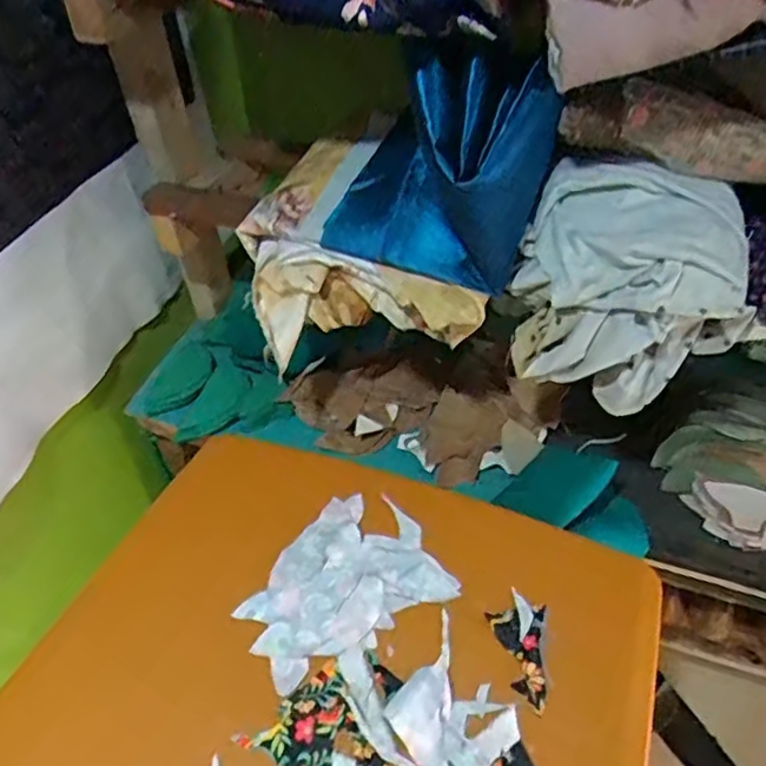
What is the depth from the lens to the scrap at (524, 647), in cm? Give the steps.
Opposite edges: (512, 588), (540, 713)
True span parallel to the image plane: about 10.5 cm
Span in the image = sqrt((540 - 512)^2 + (713 - 588)^2) = 128 px
Focal length: about 690 px
Distance from the camera = focal length * true span / span in the image = 690 * 10.5 / 128 = 56.6 cm
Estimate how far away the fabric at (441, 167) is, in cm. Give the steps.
Opposite edges: (495, 46), (412, 273)
True span parallel to the image plane: about 21.2 cm
Span in the image = sqrt((495 - 412)^2 + (273 - 46)^2) = 242 px
Distance from the camera = focal length * true span / span in the image = 690 * 21.2 / 242 = 60.4 cm
